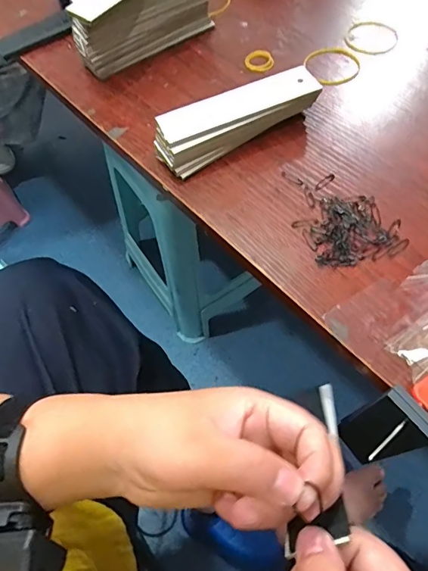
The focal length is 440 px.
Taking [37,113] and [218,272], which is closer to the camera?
[218,272]

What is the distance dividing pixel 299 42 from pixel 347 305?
27.8 centimetres

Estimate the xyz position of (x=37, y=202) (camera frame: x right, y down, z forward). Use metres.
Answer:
(-0.542, -0.254, 1.358)

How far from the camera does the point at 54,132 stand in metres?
1.410

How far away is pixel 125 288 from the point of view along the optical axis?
1.184 metres

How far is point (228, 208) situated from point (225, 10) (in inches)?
9.96

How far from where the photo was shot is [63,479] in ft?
0.777

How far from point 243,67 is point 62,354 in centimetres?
30.4

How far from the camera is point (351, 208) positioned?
1.022ft

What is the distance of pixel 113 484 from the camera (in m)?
0.236

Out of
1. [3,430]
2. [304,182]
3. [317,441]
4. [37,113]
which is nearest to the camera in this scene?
[317,441]

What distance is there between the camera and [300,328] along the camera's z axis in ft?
3.431

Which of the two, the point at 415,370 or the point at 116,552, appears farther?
the point at 116,552

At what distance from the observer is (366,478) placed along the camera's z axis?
2.320 feet

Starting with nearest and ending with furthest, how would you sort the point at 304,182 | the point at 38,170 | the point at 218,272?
1. the point at 304,182
2. the point at 218,272
3. the point at 38,170

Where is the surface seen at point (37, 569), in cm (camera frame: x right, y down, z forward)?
(-8.7, 13.9, 21.7)

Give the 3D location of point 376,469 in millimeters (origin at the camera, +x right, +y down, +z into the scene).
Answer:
(272, 307, 739)

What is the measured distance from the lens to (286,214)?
31.7 centimetres

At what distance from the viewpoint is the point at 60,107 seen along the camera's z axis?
134.8 cm

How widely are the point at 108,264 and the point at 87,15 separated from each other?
870 millimetres

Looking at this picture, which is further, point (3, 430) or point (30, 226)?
point (30, 226)

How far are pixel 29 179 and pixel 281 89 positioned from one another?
126.4cm

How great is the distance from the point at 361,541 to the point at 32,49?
491 mm
